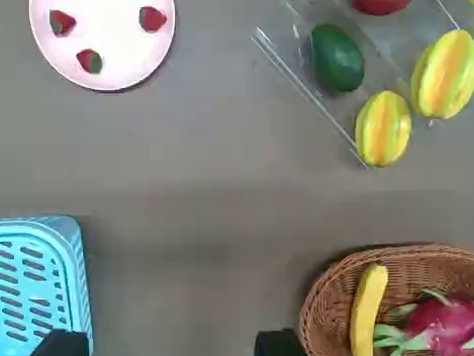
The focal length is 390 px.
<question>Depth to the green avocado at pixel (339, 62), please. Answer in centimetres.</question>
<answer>50.9 centimetres</answer>
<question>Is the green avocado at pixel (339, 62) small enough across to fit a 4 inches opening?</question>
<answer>Yep</answer>
